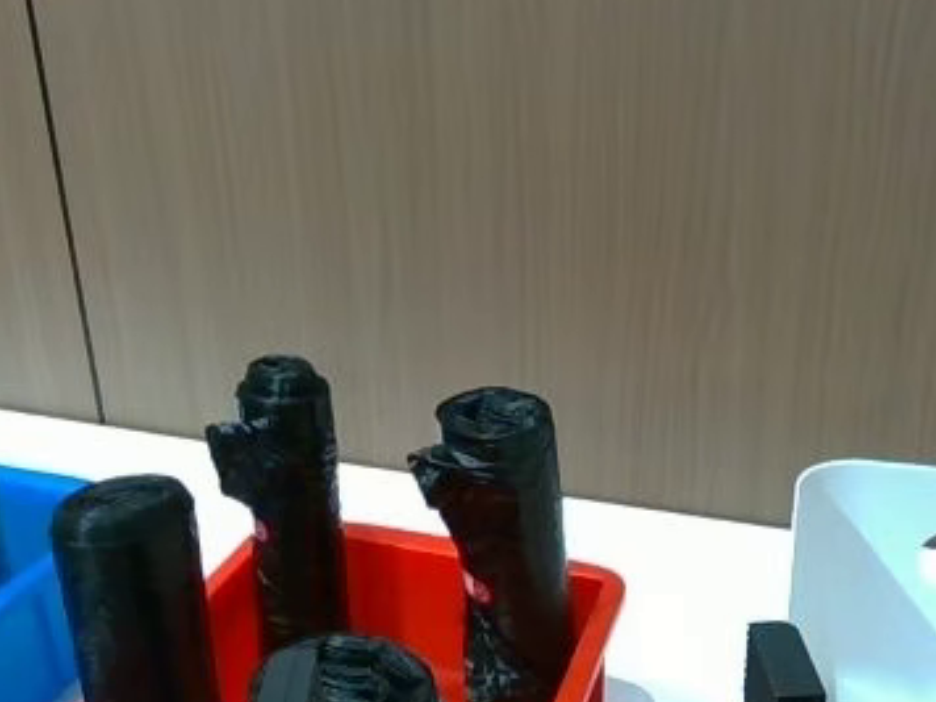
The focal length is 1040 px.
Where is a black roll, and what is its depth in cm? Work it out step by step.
Location: (127, 545)
Opposite edges: (86, 696), (214, 679)
Size in the image = √((214 − 86)² + (696 − 679)²) = 129 px
Physical size ≈ 4.1 cm
Distance from the camera = focal length × physical size ÷ size in the image = 1040 × 4.1 ÷ 129 = 33.1 cm
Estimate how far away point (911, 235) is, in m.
0.546
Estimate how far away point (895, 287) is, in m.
0.558
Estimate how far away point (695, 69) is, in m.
0.550
